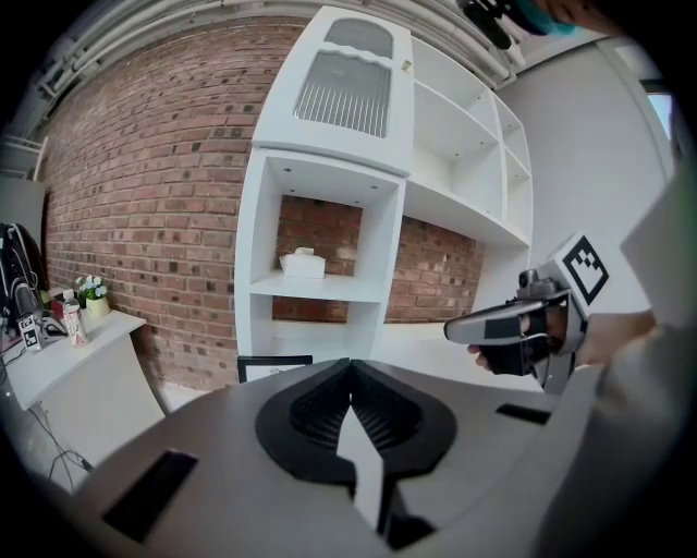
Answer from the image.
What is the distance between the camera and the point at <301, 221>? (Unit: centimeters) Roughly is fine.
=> I'd estimate 56 cm.
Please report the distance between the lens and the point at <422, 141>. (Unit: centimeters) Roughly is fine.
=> About 51 cm.
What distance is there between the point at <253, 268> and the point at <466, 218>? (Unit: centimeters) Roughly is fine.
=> It's about 61 cm.
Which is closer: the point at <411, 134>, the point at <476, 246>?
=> The point at <411, 134>.
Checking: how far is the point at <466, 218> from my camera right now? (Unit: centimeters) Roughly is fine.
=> Somewhere near 45 cm.
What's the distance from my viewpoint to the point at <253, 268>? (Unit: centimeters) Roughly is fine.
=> Around 28 cm.
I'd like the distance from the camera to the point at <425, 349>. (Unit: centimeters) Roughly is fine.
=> That's 61 cm.
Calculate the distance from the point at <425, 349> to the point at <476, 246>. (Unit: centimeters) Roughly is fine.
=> ~68 cm
